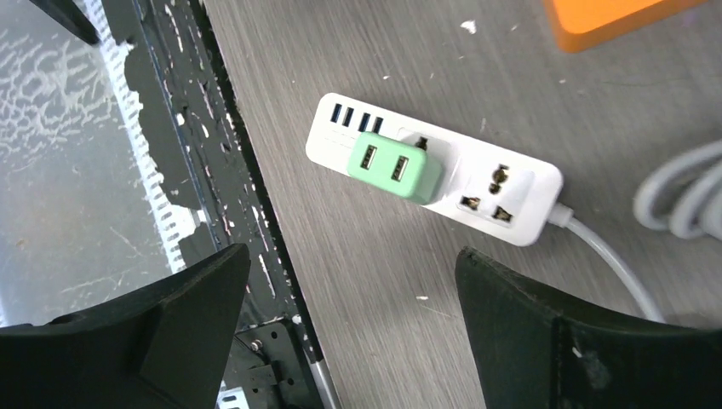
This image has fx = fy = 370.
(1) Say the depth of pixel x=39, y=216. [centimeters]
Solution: roughly 44.7 centimeters
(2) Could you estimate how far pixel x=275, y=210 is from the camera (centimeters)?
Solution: roughly 30.8 centimeters
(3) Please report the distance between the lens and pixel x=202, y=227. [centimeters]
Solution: roughly 33.7 centimeters
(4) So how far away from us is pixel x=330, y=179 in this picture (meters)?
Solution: roughly 0.285 meters
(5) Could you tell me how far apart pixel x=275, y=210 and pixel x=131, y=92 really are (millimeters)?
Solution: roughly 206 millimeters
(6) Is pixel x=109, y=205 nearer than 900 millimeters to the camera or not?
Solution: yes
